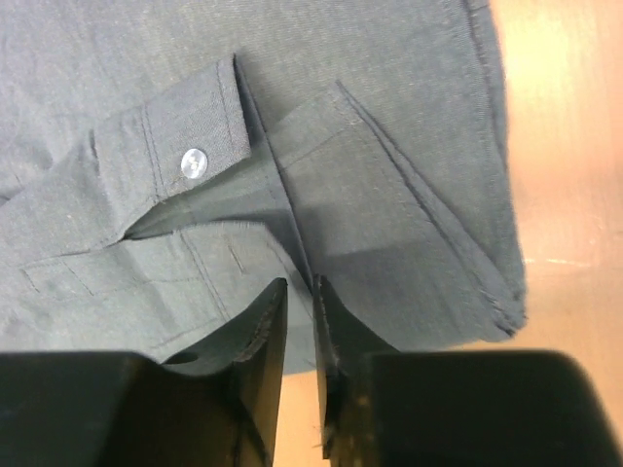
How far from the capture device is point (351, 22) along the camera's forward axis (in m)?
0.135

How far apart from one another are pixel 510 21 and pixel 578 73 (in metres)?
0.027

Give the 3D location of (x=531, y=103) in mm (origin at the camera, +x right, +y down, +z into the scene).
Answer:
(71, -44, 125)

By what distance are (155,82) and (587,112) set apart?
6.38 inches

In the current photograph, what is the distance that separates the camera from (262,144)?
0.501ft

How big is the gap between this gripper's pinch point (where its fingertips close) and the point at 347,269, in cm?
2.2

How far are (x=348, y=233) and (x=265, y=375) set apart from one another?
0.080 meters

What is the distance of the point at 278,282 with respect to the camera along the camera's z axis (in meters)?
0.136

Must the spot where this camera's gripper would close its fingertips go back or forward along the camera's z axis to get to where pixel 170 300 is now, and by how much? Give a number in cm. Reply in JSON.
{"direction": "forward", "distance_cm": 3.8}

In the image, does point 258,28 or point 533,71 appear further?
point 258,28

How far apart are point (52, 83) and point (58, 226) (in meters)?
0.068

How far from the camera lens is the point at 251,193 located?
160mm

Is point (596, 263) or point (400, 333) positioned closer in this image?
point (596, 263)

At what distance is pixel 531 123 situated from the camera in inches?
4.98

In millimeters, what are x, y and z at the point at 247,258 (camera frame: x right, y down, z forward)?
(-29, 10, 168)

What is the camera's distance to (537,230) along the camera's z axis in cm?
13.5

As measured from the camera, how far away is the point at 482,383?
0.032 metres

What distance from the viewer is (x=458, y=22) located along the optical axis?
0.125m

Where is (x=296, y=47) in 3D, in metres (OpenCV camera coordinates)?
(-0.006, -0.070, 0.143)

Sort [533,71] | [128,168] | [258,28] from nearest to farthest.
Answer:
1. [533,71]
2. [258,28]
3. [128,168]

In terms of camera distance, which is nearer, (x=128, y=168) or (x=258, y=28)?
(x=258, y=28)

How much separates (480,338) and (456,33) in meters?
0.111

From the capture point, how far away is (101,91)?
0.172 m

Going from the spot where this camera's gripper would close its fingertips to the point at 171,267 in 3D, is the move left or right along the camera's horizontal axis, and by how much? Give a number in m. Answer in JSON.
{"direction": "left", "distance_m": 0.061}

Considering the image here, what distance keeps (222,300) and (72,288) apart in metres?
0.088

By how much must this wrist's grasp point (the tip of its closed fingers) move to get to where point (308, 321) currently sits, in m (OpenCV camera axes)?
(0.003, 0.019, 0.022)

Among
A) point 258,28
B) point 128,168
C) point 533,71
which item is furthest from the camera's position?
point 128,168
